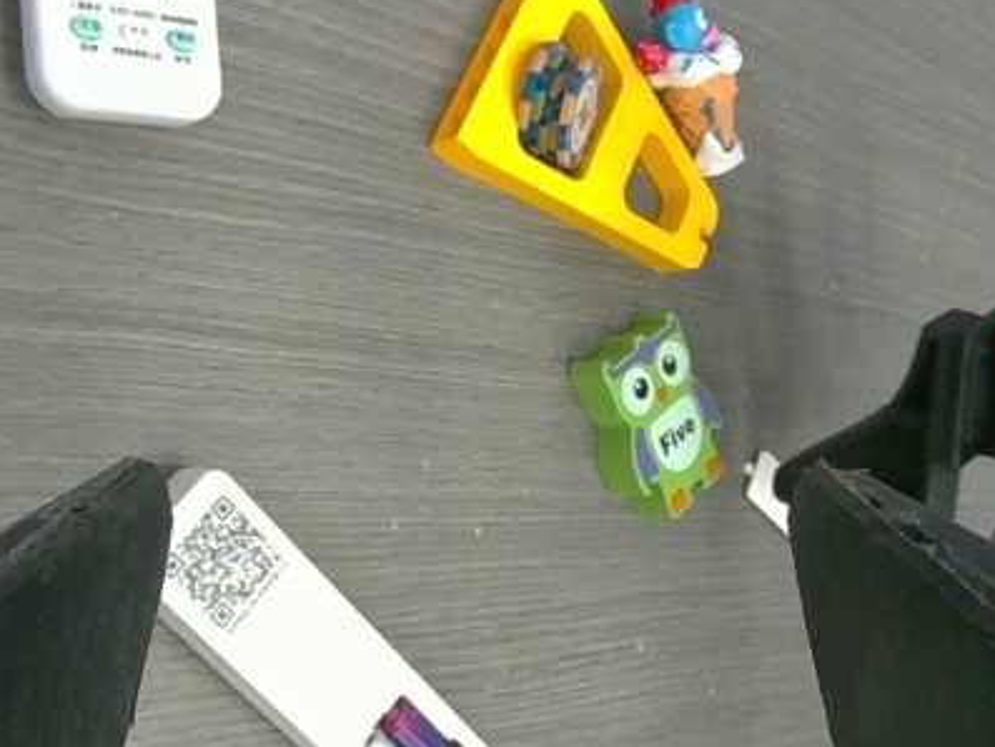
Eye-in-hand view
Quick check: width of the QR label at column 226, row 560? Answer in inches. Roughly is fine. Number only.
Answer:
1
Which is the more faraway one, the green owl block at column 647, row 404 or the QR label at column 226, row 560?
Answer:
green owl block
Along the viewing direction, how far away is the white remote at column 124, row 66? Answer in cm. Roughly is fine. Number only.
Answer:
27
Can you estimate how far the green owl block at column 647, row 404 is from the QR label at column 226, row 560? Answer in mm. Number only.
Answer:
176
